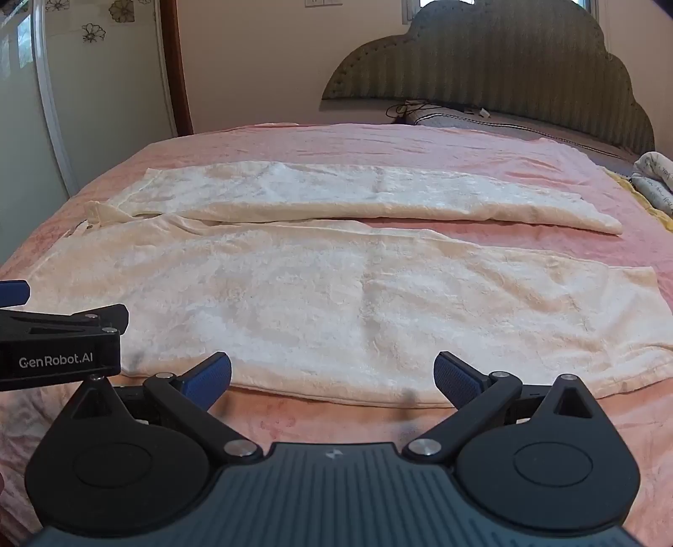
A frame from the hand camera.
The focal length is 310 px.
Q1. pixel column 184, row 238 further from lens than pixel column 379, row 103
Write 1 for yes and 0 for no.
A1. 0

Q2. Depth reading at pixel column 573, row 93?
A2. It's 1036 millimeters away.

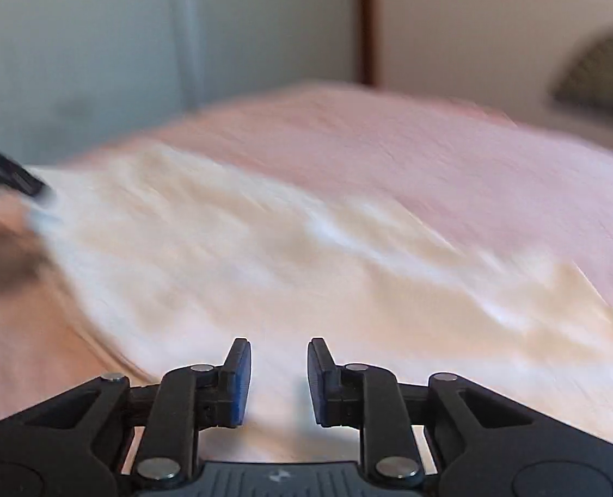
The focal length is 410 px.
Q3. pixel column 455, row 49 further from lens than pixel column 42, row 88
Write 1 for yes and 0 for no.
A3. 1

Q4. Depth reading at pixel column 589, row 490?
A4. It's 43 millimeters away.

